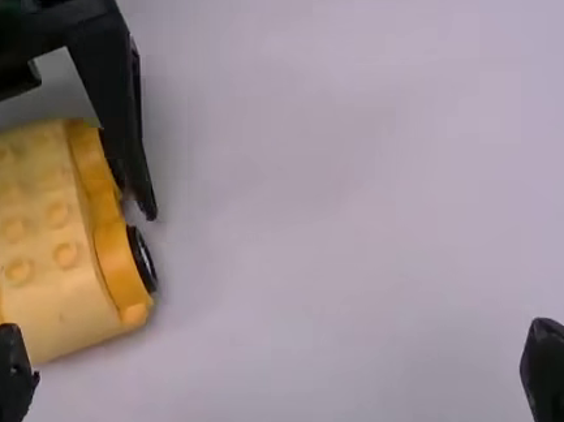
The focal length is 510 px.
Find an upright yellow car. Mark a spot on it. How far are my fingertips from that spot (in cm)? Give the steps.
Where the fingertips would meet: at (276, 352), depth ≈ 9.5 cm
Upright yellow car: at (44, 237), depth ≈ 17.5 cm
Ahead = object depth - fingertip depth = 17.5 - 9.5 = 8.0 cm
Right of the fingertips ≈ -7.9 cm
Down from the fingertips ≈ -1.0 cm
Straight-line distance = √(ahead² + right² + down²) = √(8.0² + (-7.9)² + (-1.0)²) = 11.3 cm
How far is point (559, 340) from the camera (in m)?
0.083
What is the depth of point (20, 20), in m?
0.168
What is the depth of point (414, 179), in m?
0.230
